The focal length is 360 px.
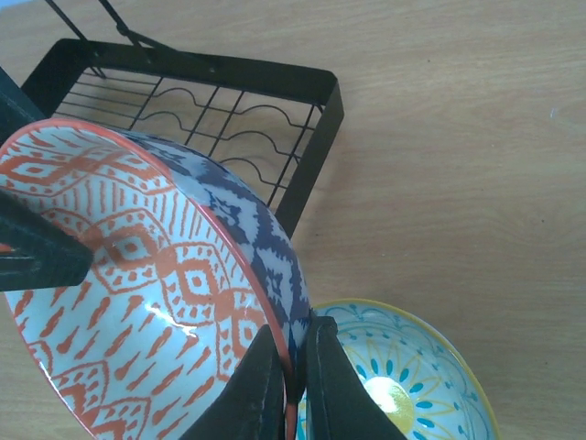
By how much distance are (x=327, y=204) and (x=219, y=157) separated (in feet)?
0.463

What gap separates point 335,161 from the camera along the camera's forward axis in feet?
1.218

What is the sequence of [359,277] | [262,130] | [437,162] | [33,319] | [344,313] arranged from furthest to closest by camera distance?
[262,130], [437,162], [359,277], [344,313], [33,319]

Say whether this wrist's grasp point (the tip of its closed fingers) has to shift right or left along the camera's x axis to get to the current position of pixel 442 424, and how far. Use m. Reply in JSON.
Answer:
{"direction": "right", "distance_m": 0.077}

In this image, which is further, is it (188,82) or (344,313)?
(188,82)

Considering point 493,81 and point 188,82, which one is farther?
point 188,82

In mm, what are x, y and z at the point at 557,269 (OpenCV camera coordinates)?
(211, 41, 282)

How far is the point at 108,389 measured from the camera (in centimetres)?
14.1

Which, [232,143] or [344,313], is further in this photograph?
[232,143]

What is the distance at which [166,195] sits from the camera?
0.129m

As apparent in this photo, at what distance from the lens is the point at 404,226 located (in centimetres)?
32.7

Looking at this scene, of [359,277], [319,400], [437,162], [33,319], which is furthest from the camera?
[437,162]

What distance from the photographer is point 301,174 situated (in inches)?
12.15

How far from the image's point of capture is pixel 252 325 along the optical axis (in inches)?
5.14

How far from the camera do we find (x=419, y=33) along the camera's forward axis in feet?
1.338

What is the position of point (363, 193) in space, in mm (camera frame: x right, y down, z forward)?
(70, -23, 350)

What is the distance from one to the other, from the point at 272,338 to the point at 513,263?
11.11 inches

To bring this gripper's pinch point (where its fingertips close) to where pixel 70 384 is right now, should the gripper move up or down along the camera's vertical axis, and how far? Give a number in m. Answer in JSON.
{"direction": "down", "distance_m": 0.031}

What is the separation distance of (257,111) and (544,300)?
1.092ft

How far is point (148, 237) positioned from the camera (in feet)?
0.467

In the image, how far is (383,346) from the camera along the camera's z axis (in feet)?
0.656

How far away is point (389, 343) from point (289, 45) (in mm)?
390

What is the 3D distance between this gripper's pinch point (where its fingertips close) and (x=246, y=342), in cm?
4.3

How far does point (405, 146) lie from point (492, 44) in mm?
151

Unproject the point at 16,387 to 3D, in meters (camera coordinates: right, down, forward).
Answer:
(-0.284, 0.176, 0.370)

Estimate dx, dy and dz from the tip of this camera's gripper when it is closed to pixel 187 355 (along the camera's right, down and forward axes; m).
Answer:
(-0.043, 0.022, 0.050)

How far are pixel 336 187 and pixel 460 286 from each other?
14.3cm
